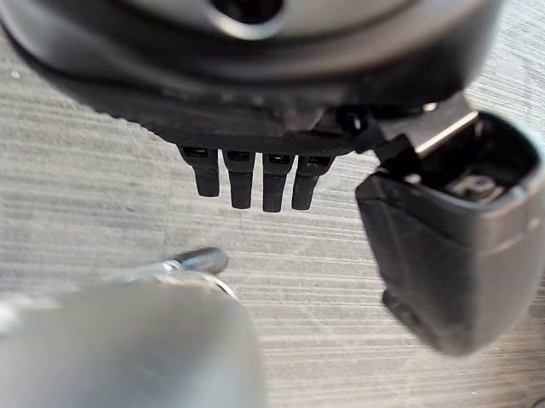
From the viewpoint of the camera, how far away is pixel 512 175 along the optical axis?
1.80 inches

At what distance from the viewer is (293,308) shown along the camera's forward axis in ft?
2.142

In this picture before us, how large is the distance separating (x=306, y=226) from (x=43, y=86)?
2.140 feet

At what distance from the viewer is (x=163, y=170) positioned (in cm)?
58.9

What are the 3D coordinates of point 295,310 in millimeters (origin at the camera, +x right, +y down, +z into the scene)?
(30, 247, 655)

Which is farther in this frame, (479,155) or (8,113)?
(8,113)

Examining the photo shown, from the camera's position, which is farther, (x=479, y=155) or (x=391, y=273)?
(x=391, y=273)

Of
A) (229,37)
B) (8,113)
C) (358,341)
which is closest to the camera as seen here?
(229,37)

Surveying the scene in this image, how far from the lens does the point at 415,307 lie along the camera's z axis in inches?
3.47

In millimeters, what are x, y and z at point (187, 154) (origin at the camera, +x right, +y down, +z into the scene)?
(-42, -26, 113)

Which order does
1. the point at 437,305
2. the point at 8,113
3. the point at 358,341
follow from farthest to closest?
the point at 358,341 > the point at 8,113 > the point at 437,305

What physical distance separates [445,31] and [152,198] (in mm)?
627

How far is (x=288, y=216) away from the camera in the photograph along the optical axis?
26.02 inches

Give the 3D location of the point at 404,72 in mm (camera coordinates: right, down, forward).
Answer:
(22, -26, 48)

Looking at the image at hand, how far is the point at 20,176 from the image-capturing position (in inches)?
20.34

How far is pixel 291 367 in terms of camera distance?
646 millimetres

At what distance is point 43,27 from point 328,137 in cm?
5.6

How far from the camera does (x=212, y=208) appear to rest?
0.613 metres

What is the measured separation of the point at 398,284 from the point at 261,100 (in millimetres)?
74

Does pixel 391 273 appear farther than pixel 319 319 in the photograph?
No

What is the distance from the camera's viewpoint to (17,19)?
0.132ft

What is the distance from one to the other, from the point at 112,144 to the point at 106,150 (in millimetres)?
19

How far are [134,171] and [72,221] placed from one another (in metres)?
0.158
